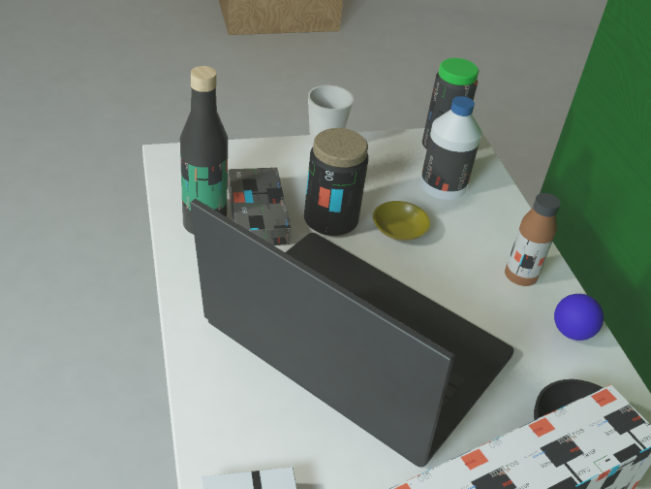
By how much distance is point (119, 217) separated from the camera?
2315mm

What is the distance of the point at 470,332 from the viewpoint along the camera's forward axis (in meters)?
0.96

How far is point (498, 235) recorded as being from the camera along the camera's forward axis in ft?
3.67

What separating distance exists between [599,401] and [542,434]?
0.07m

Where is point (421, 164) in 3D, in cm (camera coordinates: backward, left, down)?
(-122.8, -14.7, -12.3)

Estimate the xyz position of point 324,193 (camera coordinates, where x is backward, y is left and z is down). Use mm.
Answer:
(-1033, 2, -66)

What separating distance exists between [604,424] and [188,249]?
22.88 inches

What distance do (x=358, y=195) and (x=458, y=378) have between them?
28.0cm

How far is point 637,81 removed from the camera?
118.0 centimetres

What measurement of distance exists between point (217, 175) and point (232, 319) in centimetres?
20.2

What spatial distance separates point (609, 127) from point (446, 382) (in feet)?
2.32

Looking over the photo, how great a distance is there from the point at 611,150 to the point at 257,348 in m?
0.68

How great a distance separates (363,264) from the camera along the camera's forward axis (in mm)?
1032

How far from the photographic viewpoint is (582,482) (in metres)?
0.60

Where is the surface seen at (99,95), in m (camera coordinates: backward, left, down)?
(-2.780, 0.799, -0.525)

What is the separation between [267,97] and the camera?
9.418 ft

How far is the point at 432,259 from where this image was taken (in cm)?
107.0

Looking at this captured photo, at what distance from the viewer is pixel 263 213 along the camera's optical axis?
1060 millimetres
